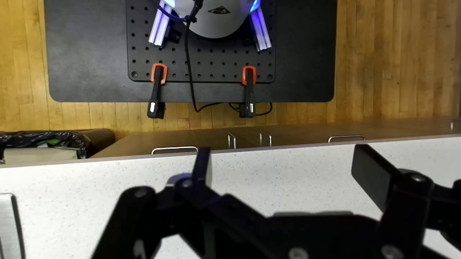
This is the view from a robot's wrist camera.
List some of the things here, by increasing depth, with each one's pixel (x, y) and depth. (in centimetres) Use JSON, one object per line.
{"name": "black orange clamp", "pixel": [156, 109], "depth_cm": 50.6}
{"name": "black orange clamp", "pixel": [247, 109], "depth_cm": 55.5}
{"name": "black perforated metal plate", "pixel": [223, 60], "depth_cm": 55.6}
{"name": "black trash bag", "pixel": [19, 139], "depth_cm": 77.9}
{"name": "brown trash bin", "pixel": [89, 142], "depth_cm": 87.3}
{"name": "wooden cabinet drawer", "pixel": [139, 144], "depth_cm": 90.8}

